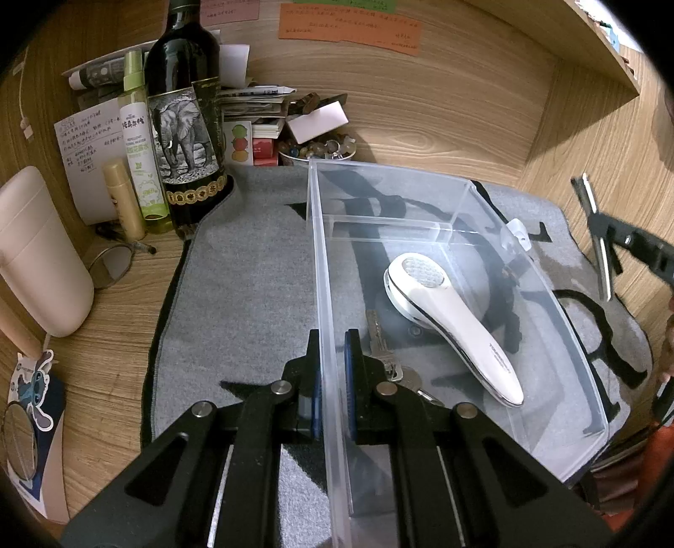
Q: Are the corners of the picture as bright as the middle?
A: No, the corners fade to black while the middle is well lit.
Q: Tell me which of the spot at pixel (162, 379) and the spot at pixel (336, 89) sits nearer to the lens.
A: The spot at pixel (162, 379)
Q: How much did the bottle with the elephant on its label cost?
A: Can't tell from the photo.
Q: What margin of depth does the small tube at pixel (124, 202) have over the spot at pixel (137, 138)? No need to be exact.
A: Approximately 33 millimeters
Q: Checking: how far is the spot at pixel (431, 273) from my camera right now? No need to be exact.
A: Approximately 183 millimeters
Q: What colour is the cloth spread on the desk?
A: The cloth is grey with black markings and edging.
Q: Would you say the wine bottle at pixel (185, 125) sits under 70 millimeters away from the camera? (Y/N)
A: N
